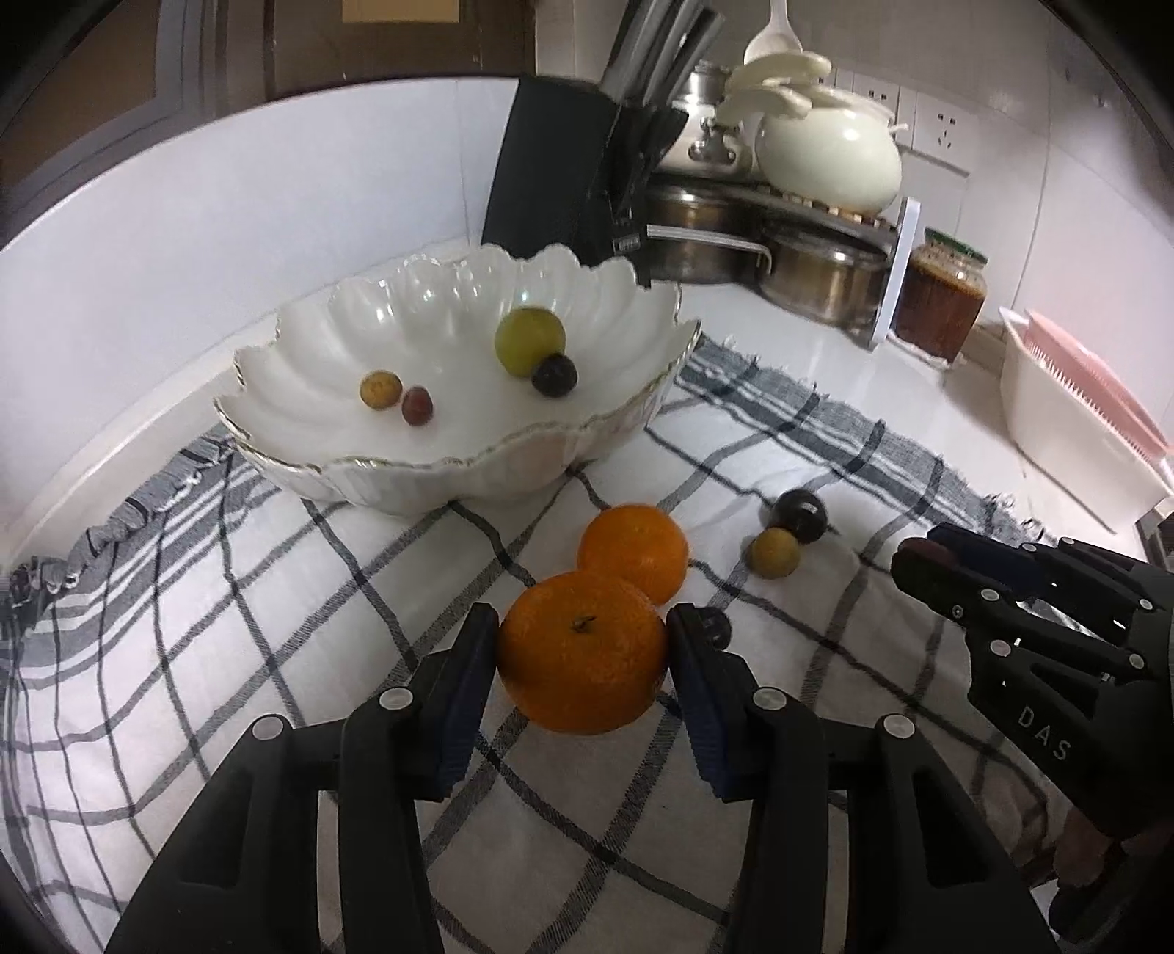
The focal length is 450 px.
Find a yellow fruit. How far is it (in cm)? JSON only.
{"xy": [776, 551], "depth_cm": 18.7}
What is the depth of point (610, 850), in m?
0.117
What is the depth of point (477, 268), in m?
0.340
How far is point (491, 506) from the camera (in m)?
0.226
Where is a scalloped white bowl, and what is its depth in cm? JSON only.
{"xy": [425, 323], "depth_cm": 33.4}
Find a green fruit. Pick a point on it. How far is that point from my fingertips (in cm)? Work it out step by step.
Where the fingertips would meet: pixel (581, 616), depth: about 13.1 cm
Green fruit: pixel (527, 336), depth: about 27.6 cm
Ahead = object depth - fingertip depth = 27.6 - 13.1 = 14.5 cm
Right of the fingertips: about -3.5 cm
Down from the fingertips: about -13.9 cm
Straight-line distance = sqrt(ahead^2 + right^2 + down^2) = sqrt(14.5^2 + (-3.5)^2 + (-13.9)^2) = 20.4 cm
